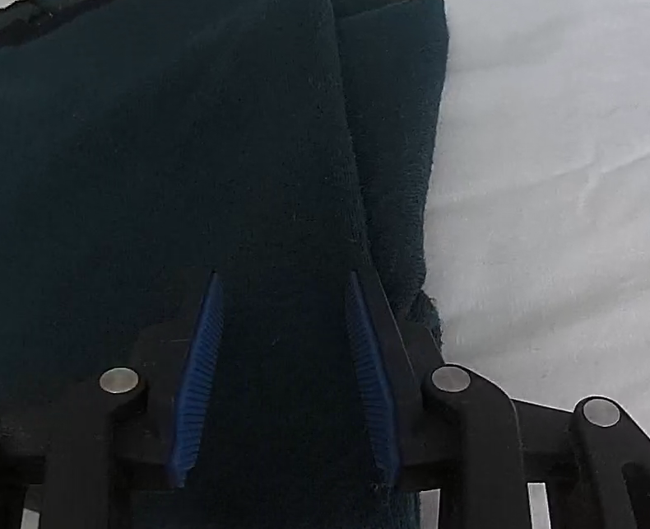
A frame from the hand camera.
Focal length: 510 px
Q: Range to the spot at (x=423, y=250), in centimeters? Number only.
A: 14.2
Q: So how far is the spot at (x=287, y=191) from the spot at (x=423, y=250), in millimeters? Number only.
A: 43
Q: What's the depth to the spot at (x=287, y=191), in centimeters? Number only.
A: 14.5
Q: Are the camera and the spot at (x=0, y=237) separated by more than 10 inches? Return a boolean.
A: False
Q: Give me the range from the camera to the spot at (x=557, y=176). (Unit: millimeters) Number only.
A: 152
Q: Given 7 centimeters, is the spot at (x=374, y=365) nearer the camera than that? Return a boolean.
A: False
